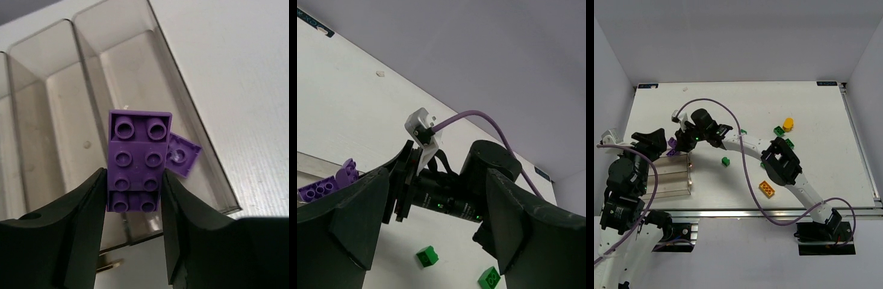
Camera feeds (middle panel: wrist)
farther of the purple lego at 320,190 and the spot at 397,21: The spot at 397,21
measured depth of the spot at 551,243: 57 millimetres
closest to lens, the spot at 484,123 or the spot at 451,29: The spot at 451,29
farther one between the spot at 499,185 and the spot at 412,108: The spot at 412,108
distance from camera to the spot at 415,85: 764 millimetres
